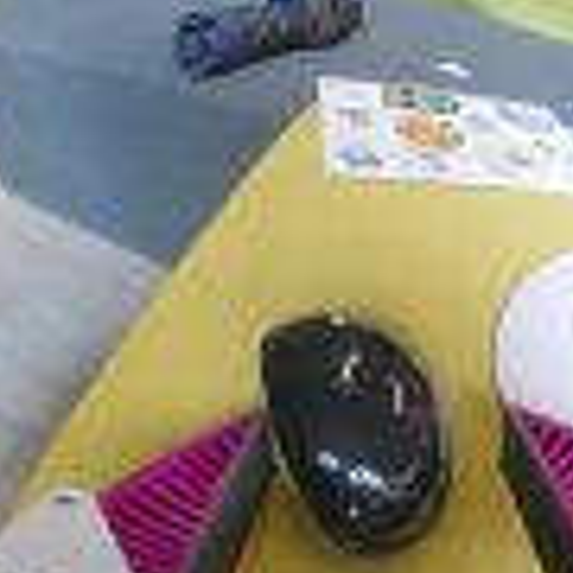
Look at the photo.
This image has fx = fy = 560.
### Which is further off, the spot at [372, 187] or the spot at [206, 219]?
The spot at [206, 219].

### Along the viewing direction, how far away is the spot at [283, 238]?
Approx. 295 mm.

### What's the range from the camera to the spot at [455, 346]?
Approx. 248 mm.

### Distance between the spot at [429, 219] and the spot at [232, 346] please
Approx. 141 mm.

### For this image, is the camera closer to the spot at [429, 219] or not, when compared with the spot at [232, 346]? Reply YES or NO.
NO.

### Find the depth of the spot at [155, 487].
Approx. 120 mm.

